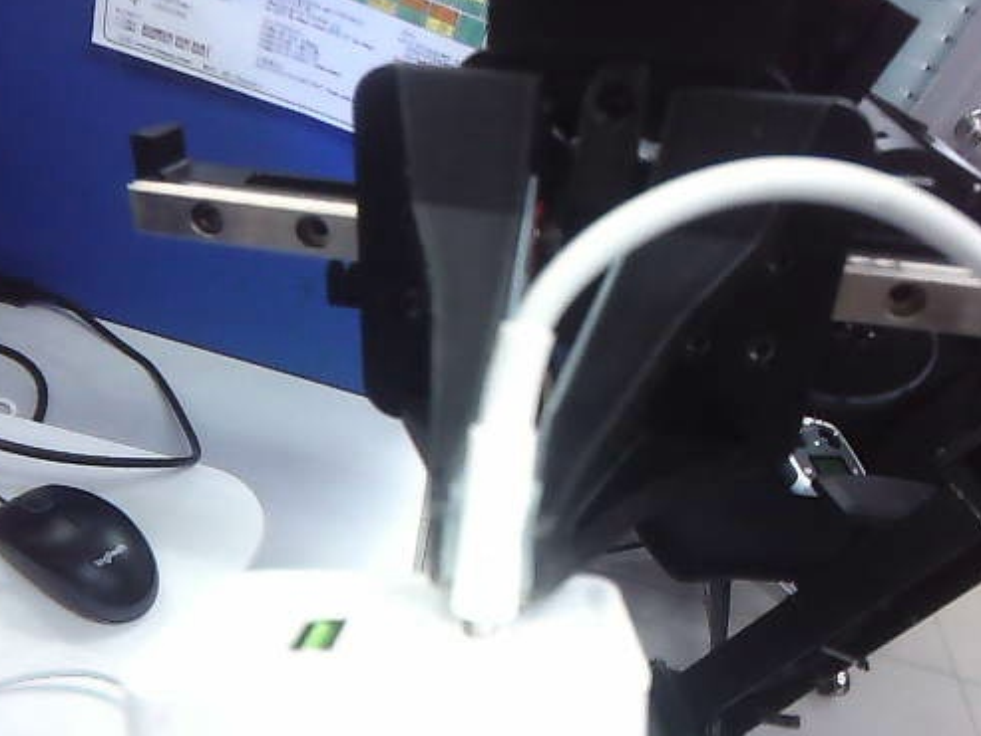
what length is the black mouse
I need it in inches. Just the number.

4.1

